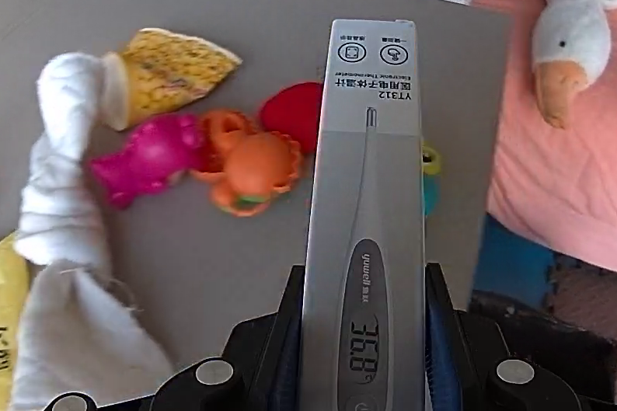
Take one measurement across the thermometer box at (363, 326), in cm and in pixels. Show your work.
Real span ~ 2.6 cm
Endpoints: (301, 323), (424, 329)
Span in the image = sqrt((424 - 301)**2 + (329 - 323)**2) = 123 px
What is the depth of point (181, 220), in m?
0.25
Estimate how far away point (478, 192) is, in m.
0.27
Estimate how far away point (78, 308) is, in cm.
18.0
